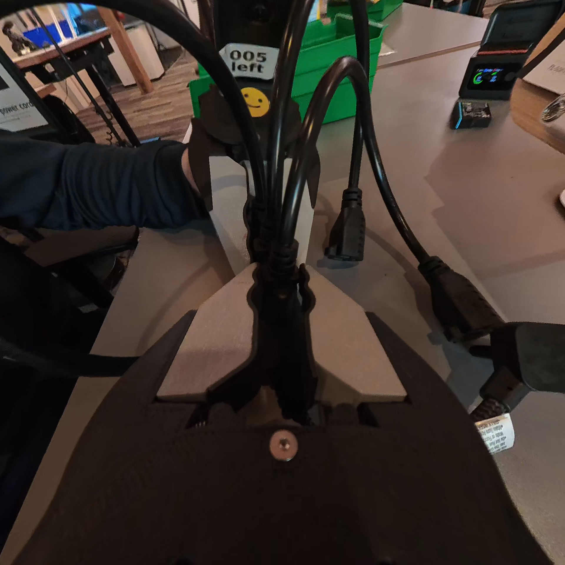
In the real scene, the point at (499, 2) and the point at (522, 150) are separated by 228.0 inches, point to point.
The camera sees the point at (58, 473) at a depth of 6.2 inches.
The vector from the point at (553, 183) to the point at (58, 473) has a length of 19.0 inches.
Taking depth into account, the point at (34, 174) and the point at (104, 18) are 202.0 inches apart.
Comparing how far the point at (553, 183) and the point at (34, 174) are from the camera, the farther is the point at (34, 174).
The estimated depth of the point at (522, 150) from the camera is 10.8 inches.
